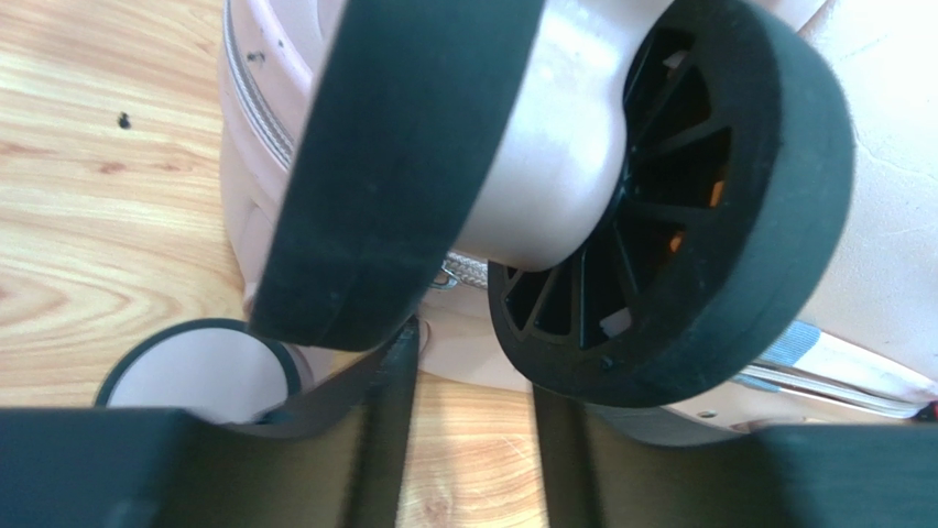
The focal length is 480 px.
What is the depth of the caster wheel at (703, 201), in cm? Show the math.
Real size: about 4.4 cm
Edges: (570, 396), (810, 47)
Size in the image = sqrt((810 - 570)^2 + (396 - 47)^2) = 424 px
Depth = focal length * real size / size in the image = 480 * 4.4 / 424 = 5.0 cm
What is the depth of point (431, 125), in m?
0.035
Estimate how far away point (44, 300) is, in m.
0.171
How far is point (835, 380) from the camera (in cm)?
19.3
